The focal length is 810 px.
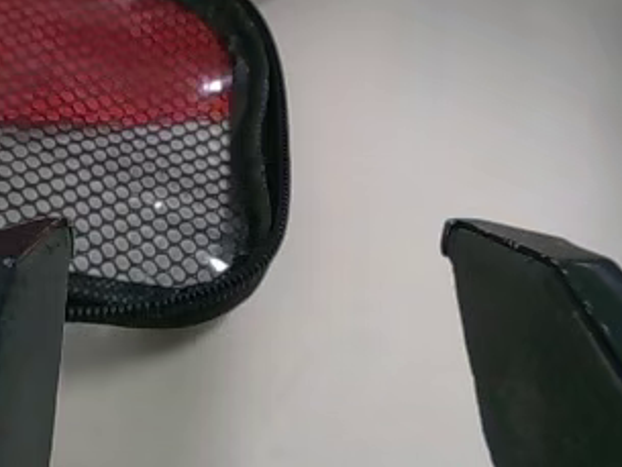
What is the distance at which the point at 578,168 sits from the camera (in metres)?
0.229

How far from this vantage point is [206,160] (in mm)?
188

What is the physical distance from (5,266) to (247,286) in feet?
0.313

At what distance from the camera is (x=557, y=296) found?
8.0cm

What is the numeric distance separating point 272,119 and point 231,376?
0.066 metres

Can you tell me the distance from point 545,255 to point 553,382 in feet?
0.042

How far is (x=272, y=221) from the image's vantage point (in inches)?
7.09

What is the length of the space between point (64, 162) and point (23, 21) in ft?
0.148

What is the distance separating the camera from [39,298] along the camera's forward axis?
8.0 cm

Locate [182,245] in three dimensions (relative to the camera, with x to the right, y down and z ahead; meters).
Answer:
(-0.028, 0.003, 0.172)

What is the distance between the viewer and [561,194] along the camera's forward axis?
22.3 cm

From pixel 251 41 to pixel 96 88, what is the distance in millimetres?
45

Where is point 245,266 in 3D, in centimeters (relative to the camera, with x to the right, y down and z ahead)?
(-1.4, 0.7, 17.0)

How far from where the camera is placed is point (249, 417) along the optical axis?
16.3 cm

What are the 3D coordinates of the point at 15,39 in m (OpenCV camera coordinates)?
(-0.073, -0.048, 0.189)

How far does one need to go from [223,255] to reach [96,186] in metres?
0.032

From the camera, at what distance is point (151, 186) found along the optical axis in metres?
0.179

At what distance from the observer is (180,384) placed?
6.44 inches
